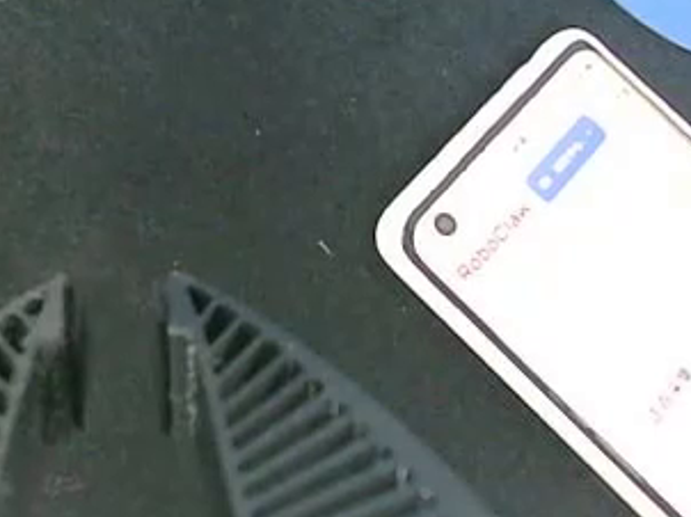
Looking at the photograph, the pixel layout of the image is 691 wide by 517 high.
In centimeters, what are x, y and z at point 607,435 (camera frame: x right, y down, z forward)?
(5.0, 3.4, 22.0)

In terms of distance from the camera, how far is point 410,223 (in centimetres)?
21.6

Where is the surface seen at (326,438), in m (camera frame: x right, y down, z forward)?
(-0.002, 0.017, 0.104)

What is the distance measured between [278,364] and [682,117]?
155 millimetres

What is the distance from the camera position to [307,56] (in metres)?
0.218

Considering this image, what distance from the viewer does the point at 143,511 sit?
0.191 metres

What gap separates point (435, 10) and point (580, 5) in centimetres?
3.4

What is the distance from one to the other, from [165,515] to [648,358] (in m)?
0.102

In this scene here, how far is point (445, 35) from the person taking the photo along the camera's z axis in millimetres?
228

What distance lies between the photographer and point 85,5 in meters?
0.205

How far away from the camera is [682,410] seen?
226 mm

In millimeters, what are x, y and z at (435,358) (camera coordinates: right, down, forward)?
(17, 19, 214)

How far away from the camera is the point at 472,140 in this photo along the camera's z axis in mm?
224

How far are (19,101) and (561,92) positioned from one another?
11.6 centimetres

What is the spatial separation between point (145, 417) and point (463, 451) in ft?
0.205

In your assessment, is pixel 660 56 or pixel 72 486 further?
pixel 660 56

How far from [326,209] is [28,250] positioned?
2.38 inches

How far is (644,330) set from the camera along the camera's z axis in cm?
22.6

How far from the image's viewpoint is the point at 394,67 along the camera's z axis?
0.223 m
